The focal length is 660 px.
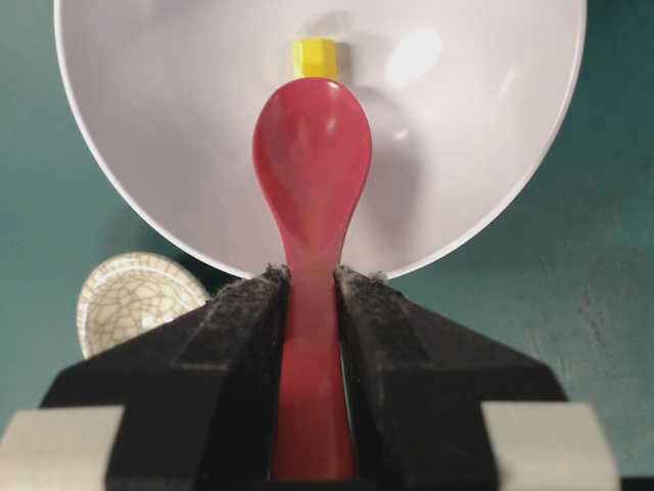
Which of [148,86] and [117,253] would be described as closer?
[148,86]

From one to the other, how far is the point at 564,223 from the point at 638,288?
1.47 inches

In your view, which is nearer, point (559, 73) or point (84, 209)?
point (559, 73)

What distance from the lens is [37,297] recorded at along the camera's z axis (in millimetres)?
304

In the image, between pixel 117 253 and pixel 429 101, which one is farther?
pixel 117 253

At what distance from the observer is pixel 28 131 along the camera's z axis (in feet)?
0.907

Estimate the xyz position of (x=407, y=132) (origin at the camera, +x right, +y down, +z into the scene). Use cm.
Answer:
(2.9, -4.2, 22.8)

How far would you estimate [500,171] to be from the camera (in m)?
0.194

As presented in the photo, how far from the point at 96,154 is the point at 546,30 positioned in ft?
0.452

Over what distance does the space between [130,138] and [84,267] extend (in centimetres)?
10.2

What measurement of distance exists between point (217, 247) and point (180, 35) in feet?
0.243

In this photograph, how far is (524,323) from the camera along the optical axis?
0.259 metres

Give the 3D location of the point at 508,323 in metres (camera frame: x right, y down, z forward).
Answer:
(0.073, 0.027, 0.260)

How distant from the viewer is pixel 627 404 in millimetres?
261

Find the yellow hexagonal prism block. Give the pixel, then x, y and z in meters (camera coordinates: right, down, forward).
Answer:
(315,57), at (-0.003, -0.066, 0.222)

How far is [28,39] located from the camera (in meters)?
0.264

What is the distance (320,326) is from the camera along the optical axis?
6.03 inches

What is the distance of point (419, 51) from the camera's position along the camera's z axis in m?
0.223

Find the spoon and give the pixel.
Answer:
[312,164]
